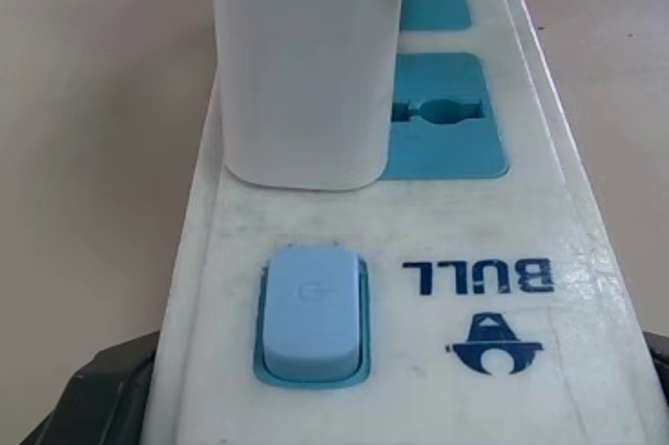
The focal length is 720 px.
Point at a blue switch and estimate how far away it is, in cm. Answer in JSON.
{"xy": [310, 318], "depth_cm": 8.0}
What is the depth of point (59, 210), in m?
0.149
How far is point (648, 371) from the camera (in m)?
0.079
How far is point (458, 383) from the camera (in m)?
0.078
